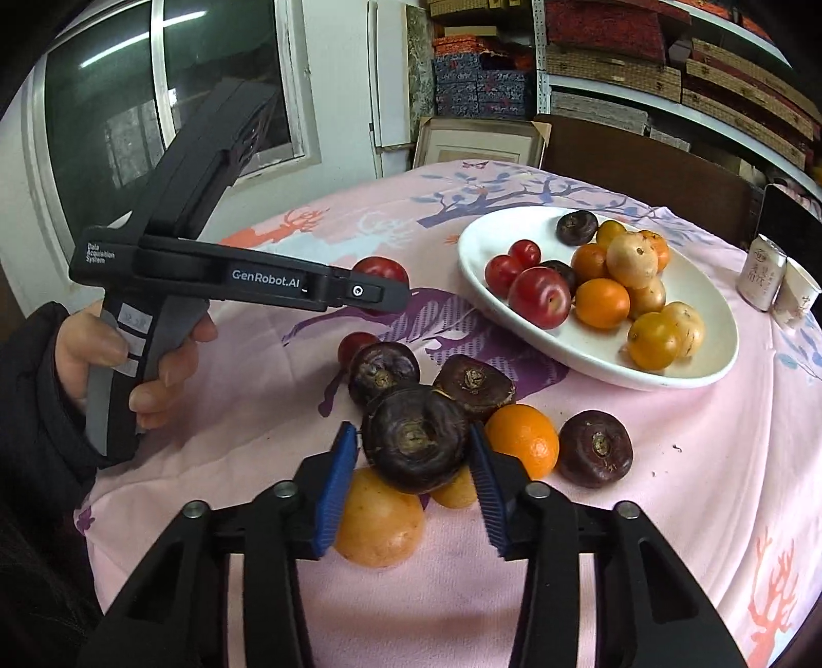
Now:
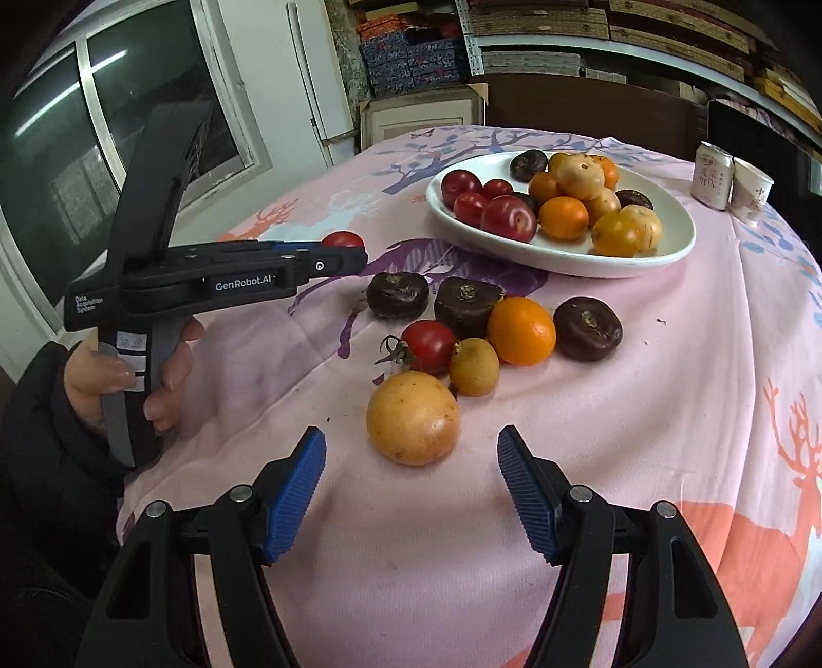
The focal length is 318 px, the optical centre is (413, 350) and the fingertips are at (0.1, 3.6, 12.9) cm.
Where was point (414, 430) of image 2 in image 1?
[368, 541]
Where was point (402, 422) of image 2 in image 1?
[357, 529]
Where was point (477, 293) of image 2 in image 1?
[484, 382]
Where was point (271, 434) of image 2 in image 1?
[232, 478]
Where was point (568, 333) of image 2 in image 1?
[572, 455]
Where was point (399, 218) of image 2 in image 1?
[427, 258]
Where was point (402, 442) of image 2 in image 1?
[352, 548]
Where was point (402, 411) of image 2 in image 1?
[359, 519]
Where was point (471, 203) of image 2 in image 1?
[504, 268]
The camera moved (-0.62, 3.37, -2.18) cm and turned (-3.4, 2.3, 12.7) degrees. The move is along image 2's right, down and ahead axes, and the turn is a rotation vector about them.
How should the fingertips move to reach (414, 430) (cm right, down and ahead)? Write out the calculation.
In image 1: (368, 541)
Lens distortion: too large to triangulate
Estimated depth ≈ 12.5 cm
Right of the camera = (x - centre x) · depth / focal length = (414 - 413) · 12.5 / 318 = 0.0 cm
Down from the camera = (y - centre y) · depth / focal length = (430 - 350) · 12.5 / 318 = 3.1 cm
From the fingertips = (right, down, depth) - fingertips = (0.0, 3.1, 12.5) - (0.1, 3.6, 12.9) = (-0.1, -0.5, -0.4) cm
If I closed now, would that point be between the fingertips? yes
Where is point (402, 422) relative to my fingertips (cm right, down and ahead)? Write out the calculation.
In image 1: (357, 529)
Lens distortion: too large to triangulate
Estimated depth ≈ 12.6 cm
Right of the camera = (x - centre x) · depth / focal length = (402 - 413) · 12.6 / 318 = -0.4 cm
Down from the camera = (y - centre y) · depth / focal length = (422 - 350) · 12.6 / 318 = 2.9 cm
From the fingertips = (right, down, depth) - fingertips = (-0.4, 2.9, 12.6) - (0.1, 3.6, 12.9) = (-0.5, -0.7, -0.3) cm
If I closed now, would that point be between the fingertips? yes
